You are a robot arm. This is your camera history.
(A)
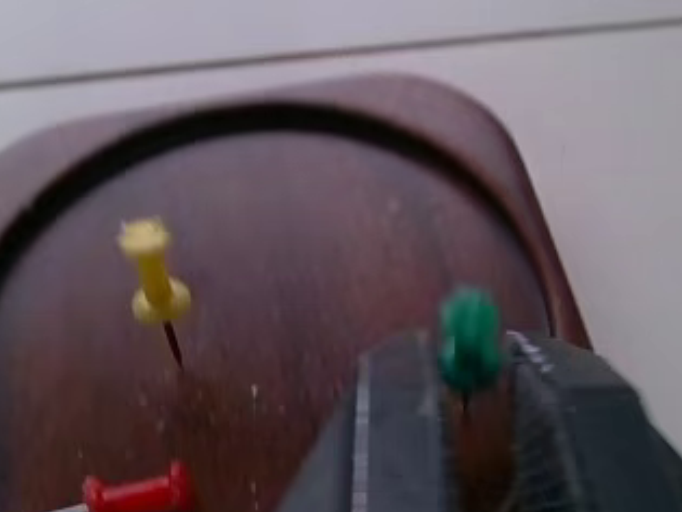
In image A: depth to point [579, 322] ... 0.139 m
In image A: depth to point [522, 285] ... 0.148 m
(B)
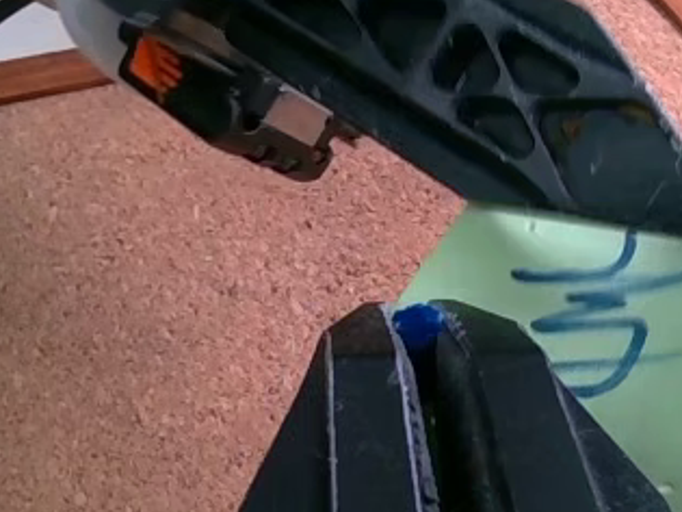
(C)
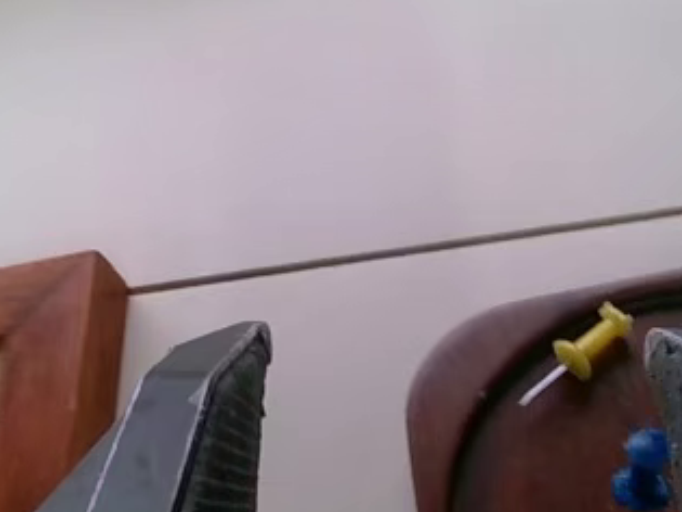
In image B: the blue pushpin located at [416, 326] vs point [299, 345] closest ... the blue pushpin located at [416, 326]
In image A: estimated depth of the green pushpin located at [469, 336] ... 0.097 m
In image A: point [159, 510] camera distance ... 0.125 m
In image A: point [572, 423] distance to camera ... 0.064 m
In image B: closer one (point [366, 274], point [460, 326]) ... point [460, 326]
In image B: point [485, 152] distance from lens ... 0.124 m
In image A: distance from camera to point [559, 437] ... 0.065 m
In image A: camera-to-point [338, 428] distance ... 0.065 m
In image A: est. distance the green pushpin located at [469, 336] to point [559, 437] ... 0.032 m
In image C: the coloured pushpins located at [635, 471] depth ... 0.169 m
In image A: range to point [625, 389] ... 0.068 m
